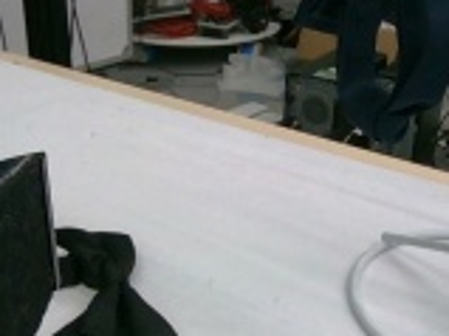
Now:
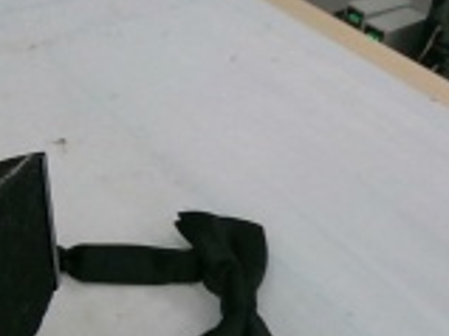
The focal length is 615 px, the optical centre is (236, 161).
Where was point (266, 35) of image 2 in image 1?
[120, 114]
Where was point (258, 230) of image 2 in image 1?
[125, 238]
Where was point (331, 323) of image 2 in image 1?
[197, 290]
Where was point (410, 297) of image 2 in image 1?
[260, 263]
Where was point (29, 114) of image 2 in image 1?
out of view
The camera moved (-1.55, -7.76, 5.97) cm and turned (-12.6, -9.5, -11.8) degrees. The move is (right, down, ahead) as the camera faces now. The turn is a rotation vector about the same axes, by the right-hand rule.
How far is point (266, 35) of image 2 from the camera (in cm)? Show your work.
Same point in image 1: (120, 114)
Lens distortion: small
With the camera's turn undone = (120, 114) rotated by (12.6, 9.5, 11.8) degrees = (247, -37)
Parallax in y = -37 − 35 = -72 px
Pixels from centre = -37 − 161 = -198 px
Depth = (focal length × move down − pixels from centre × move ahead) / parallax = (615 × (-7.76) − (-198) × 5.97) / (-72) = (-4772.4 − (-1182.06)) / (-72) = -3590.34 / (-72) = 49.9 cm
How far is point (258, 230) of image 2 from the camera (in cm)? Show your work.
Same point in image 1: (125, 238)
Lens distortion: small
With the camera's turn undone = (125, 238) rotated by (12.6, 9.5, 11.8) degrees = (229, 89)
Parallax in y = 89 − 230 = -141 px
Pixels from centre = 89 − 161 = -72 px
Depth = (focal length × move down − pixels from centre × move ahead) / parallax = (615 × (-7.76) − (-72) × 5.97) / (-141) = (-4772.4 − (-429.84)) / (-141) = -4342.56 / (-141) = 30.8 cm
